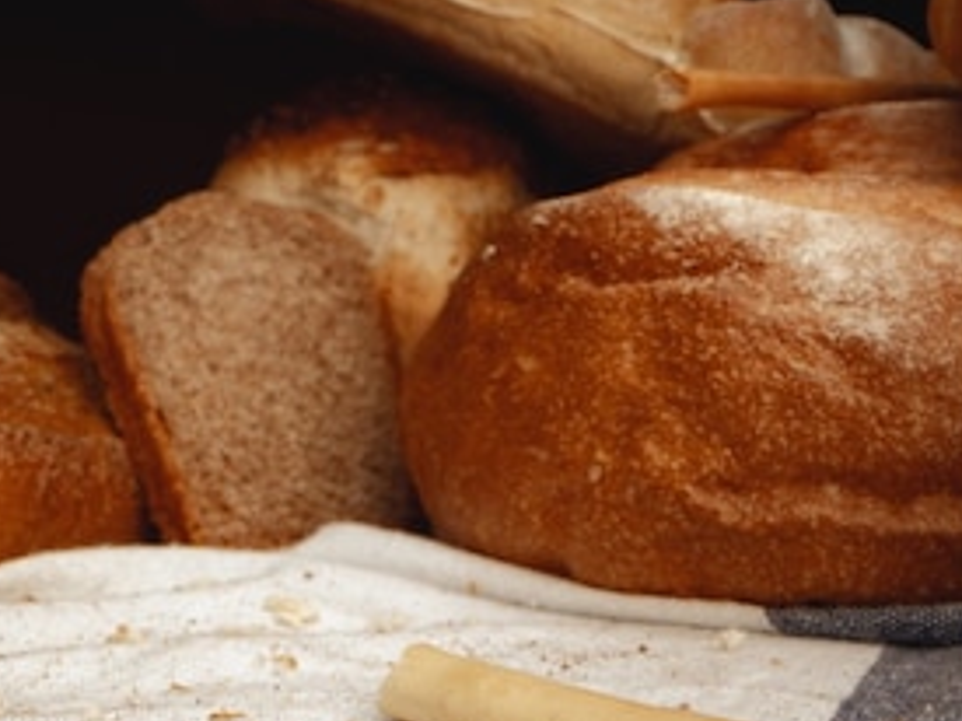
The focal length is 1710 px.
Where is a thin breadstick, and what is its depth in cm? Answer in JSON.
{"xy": [792, 89], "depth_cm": 41.7}
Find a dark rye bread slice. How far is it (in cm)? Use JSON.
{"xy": [246, 372], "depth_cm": 45.0}
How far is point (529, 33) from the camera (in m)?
0.437
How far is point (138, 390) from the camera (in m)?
0.441
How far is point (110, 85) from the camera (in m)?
0.605
